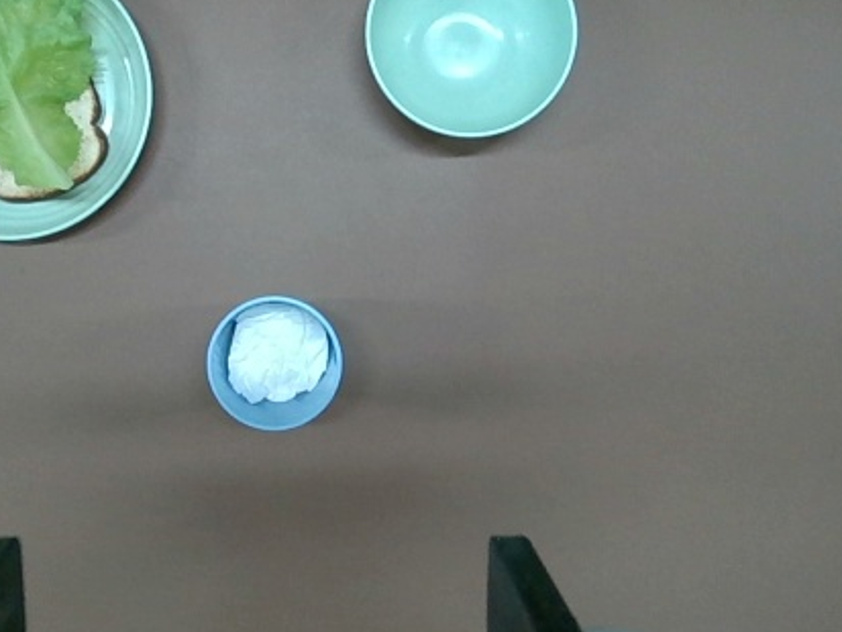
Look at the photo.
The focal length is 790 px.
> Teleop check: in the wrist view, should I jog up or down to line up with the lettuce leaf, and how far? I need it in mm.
up by 159 mm
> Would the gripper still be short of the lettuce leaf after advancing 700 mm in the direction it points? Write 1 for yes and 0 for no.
0
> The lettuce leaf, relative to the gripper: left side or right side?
left
